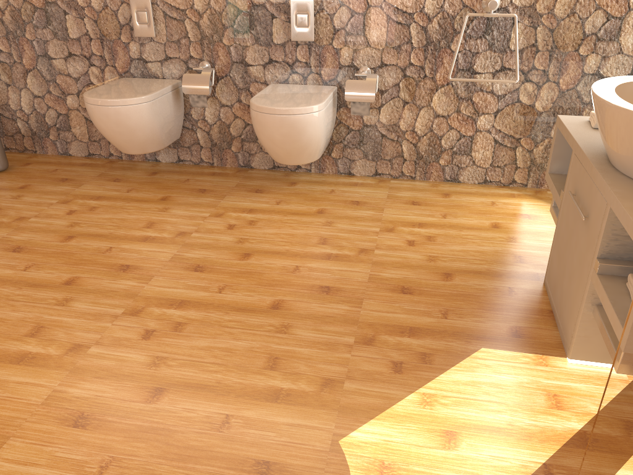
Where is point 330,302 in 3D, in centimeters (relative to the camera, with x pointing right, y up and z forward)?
(5, -24, 201)

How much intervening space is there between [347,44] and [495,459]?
212cm

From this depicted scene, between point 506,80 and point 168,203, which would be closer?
point 506,80

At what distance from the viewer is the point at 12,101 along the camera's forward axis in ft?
11.0

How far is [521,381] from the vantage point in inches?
64.3

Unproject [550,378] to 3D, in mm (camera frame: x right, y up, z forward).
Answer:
(702, -424, 1644)

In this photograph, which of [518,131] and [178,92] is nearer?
[518,131]

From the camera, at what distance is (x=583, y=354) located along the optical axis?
1682 mm

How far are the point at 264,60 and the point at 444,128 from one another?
1.02 m

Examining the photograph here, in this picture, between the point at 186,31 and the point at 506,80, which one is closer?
the point at 506,80

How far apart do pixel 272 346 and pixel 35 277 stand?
106cm

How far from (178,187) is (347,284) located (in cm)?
132

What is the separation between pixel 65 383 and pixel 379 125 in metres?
2.01

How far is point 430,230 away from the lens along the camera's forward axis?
2528 mm

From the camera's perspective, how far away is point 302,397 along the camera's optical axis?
1.58 m

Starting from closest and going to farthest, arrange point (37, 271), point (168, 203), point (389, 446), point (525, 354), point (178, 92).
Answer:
1. point (389, 446)
2. point (525, 354)
3. point (37, 271)
4. point (168, 203)
5. point (178, 92)

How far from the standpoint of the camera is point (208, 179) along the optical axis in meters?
3.11

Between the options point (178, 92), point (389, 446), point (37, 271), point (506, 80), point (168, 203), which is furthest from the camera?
point (178, 92)

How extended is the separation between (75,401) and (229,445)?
0.49 metres

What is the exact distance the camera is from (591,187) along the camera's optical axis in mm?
1632

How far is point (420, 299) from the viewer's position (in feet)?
6.63

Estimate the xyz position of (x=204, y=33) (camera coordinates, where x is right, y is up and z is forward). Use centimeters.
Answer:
(-60, 109, 292)

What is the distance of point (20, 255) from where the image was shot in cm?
233
